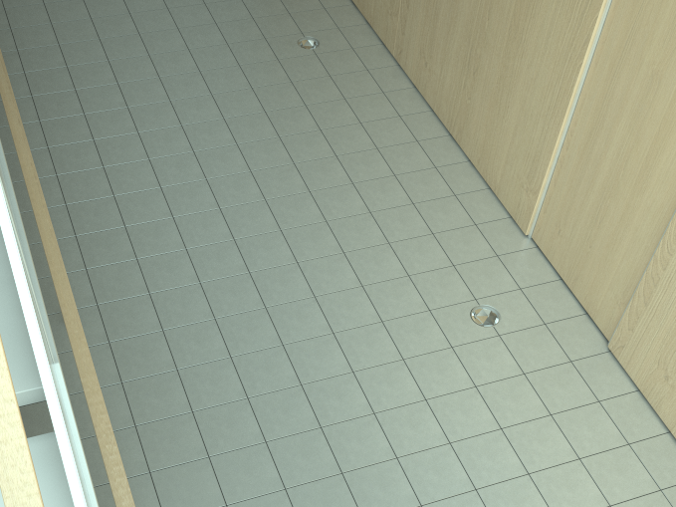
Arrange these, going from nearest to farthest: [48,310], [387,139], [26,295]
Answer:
[26,295], [48,310], [387,139]

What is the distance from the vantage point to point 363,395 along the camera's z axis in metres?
4.81

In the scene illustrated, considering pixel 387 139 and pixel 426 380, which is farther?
pixel 387 139

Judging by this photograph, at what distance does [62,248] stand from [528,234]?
3.07 m

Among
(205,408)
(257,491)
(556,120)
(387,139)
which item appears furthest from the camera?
(387,139)

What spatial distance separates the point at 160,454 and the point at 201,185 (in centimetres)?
227

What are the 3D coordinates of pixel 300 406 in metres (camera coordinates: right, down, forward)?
(-0.21, 0.85, 4.71)

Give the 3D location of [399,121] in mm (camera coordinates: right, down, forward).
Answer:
(461, -955, 6844)

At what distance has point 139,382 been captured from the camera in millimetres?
4754

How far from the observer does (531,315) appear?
5.40m

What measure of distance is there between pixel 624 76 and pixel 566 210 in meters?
0.92

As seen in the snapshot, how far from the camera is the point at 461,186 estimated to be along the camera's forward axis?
631 cm

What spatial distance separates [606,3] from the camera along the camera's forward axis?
4.93 meters

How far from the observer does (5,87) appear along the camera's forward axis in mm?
5234

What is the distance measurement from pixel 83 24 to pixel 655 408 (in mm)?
5436

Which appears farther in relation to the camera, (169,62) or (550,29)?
(169,62)

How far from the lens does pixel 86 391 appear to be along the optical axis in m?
3.61

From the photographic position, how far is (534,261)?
19.0 feet

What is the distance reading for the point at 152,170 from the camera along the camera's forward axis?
618 cm

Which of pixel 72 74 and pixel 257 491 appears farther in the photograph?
pixel 72 74

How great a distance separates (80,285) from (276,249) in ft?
4.16

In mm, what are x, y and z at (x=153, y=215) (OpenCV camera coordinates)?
(-1227, -236, 5829)

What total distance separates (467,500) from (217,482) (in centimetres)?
133
